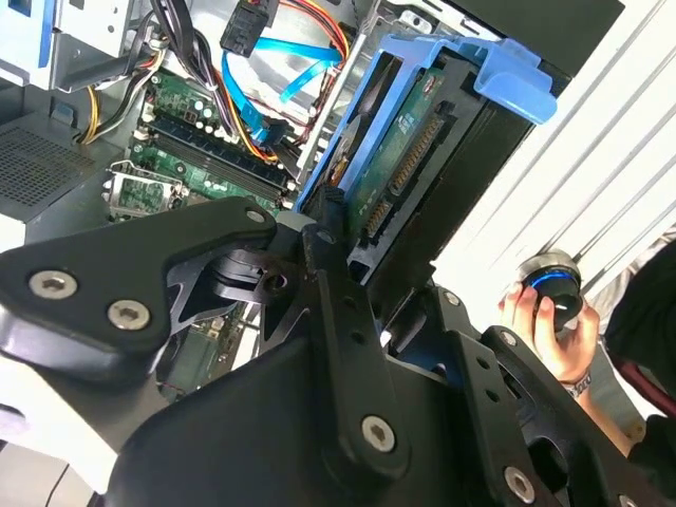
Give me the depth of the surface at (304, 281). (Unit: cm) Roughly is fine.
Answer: 10 cm
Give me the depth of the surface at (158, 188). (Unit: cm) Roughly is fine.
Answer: 43 cm
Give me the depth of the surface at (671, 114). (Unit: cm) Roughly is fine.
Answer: 38 cm
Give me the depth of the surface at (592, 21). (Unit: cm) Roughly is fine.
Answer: 20 cm
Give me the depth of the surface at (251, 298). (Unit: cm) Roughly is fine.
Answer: 11 cm
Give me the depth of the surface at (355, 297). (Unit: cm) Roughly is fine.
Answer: 9 cm
